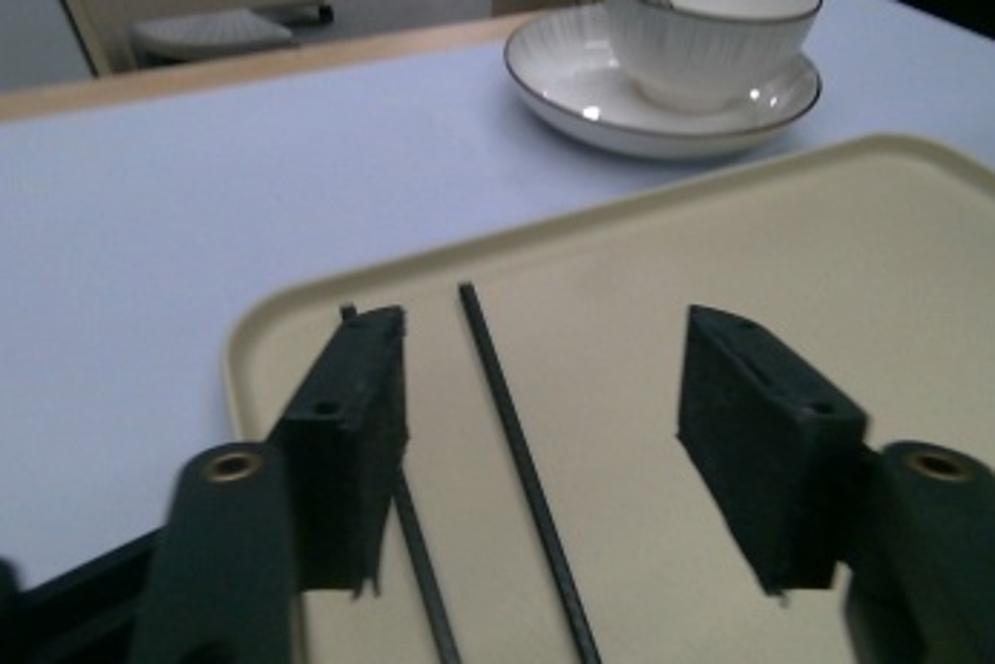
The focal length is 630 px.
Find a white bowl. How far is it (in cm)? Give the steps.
Position in the image: (711, 30)
Opposite edges: (613, 43), (800, 43)
Size in pixels = 800 - 613 = 187 px
True size ≈ 9.4 cm
Depth = focal length * true size / size in pixels = 630 * 9.4 / 187 = 31.7 cm
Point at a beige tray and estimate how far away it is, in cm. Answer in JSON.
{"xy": [904, 265], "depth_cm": 27.8}
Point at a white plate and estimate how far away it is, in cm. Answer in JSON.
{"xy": [579, 93], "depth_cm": 38.1}
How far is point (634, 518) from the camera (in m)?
0.191
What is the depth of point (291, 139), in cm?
35.2
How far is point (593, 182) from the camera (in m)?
0.325
